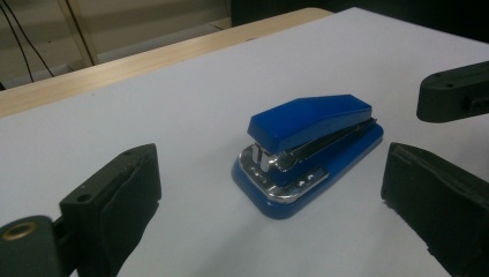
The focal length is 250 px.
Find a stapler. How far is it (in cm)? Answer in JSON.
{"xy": [316, 134], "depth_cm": 16.1}
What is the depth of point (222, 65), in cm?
31.1
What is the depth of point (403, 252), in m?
0.150
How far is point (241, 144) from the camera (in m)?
0.212
